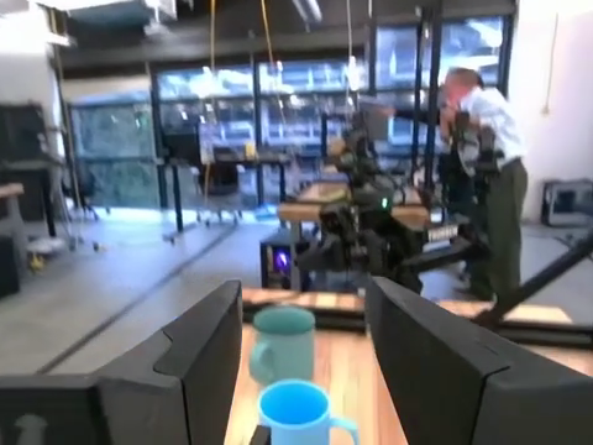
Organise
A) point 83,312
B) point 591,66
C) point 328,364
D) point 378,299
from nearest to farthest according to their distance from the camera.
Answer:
point 378,299 → point 328,364 → point 83,312 → point 591,66

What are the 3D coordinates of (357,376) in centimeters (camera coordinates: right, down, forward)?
(10.2, 26.0, 68.1)

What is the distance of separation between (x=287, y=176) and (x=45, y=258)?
8.933 ft

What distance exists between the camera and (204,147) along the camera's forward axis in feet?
15.03

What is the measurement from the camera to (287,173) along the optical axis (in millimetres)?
4641

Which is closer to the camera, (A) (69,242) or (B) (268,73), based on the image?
(A) (69,242)

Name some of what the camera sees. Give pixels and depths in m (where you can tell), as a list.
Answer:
- person (507, 213)
- teal mug (283, 343): 0.625 m
- blue mug (298, 408): 0.505 m

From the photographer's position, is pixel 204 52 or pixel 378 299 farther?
pixel 204 52

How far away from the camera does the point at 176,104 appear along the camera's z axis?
4876 mm

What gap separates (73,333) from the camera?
250.3 centimetres

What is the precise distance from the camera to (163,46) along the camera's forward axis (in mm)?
4744

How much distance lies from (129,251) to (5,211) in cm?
125.0

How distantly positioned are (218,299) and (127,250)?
15.026 ft

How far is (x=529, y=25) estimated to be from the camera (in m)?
4.20

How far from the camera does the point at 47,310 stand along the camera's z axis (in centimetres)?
280.1

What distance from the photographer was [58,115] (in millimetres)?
4736

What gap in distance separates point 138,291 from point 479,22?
4.33 m

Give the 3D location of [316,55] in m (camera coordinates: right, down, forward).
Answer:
(0.220, -1.884, 4.545)
